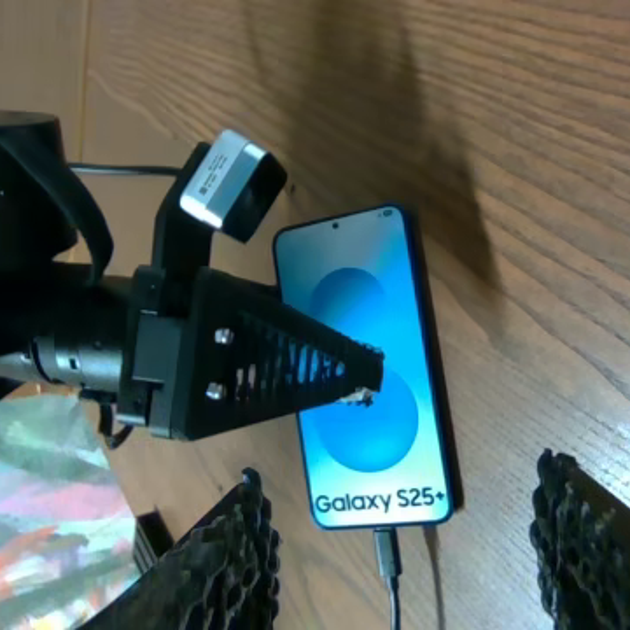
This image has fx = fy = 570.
Right or left: which way to slide the gripper toward the phone at (345, 256)?

left

How much approach distance remains between the fingertips and the phone at (345, 256) in cm? Just the number.

20.4

